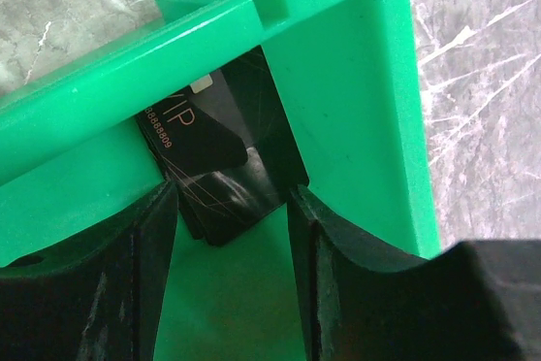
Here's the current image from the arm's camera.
Does the green tray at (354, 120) appear on the left or right relative to the tool tip? Format: JSON
=> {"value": "right"}
Can you tell how far the green tray is from the camera? (Unit: mm) Format: JSON
=> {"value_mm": 119}
